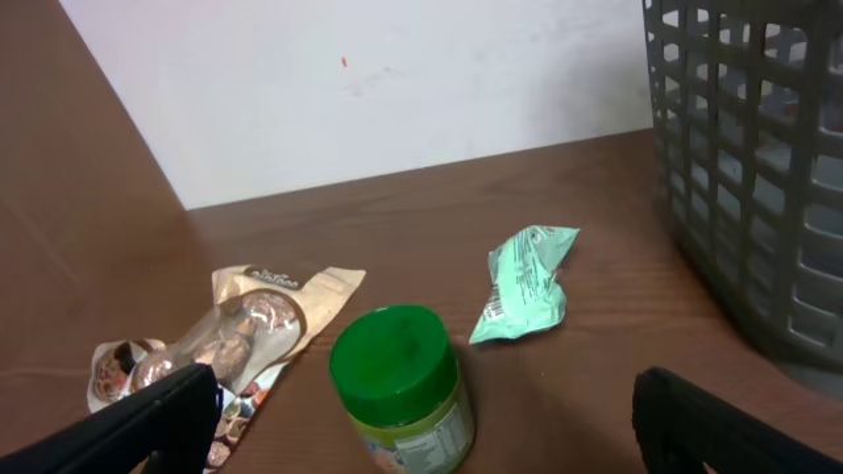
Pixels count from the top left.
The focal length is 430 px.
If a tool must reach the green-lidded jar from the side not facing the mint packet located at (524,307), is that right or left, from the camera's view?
left
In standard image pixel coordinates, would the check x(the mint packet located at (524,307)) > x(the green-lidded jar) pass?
yes
